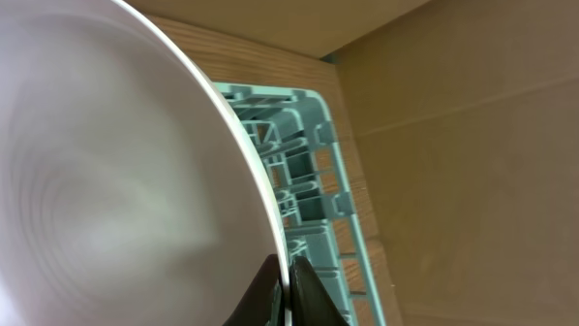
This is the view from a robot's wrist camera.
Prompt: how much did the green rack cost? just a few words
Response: can't tell from the photo

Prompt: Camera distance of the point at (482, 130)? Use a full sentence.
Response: Measured from the camera, the point at (482, 130) is 19.9 inches away.

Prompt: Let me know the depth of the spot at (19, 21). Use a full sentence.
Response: From the lens, the spot at (19, 21) is about 4.3 inches away.

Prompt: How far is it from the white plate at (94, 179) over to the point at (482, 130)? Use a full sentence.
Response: The distance separating the white plate at (94, 179) and the point at (482, 130) is roughly 21.6 inches.

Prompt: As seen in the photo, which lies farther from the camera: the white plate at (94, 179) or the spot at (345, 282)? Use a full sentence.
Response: As for the white plate at (94, 179) and the spot at (345, 282), the farther away is the spot at (345, 282).

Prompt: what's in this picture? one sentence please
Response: a close-up of a large white round dish or plate held near the camera by dark gripper tips, with a pale green plastic rack on a brown wooden-looking surface behind it and a plain tan surface to the right.

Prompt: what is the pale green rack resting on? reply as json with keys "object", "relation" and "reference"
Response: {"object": "pale green rack", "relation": "on", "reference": "brown surface"}

